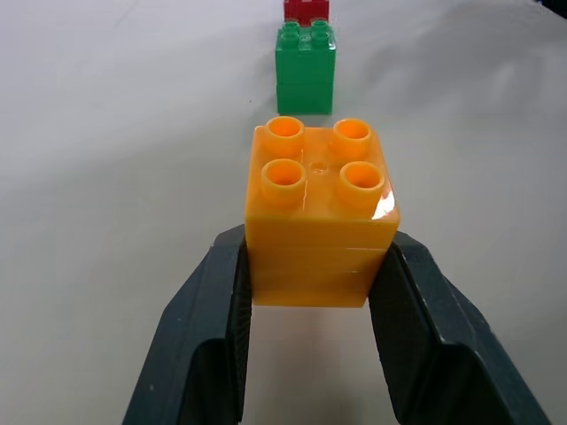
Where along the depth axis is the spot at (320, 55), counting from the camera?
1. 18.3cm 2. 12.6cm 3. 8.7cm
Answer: 1. 18.3cm
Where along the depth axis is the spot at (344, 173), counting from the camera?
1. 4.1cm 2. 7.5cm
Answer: 2. 7.5cm
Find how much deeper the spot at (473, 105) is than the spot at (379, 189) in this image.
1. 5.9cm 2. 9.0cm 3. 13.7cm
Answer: 3. 13.7cm
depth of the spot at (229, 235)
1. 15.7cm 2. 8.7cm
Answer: 2. 8.7cm
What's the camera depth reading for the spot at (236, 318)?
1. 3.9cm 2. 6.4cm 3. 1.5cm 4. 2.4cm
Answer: 2. 6.4cm
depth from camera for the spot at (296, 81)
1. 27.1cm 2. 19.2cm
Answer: 2. 19.2cm
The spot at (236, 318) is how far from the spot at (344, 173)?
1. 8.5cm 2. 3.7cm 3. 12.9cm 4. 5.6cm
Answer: 2. 3.7cm
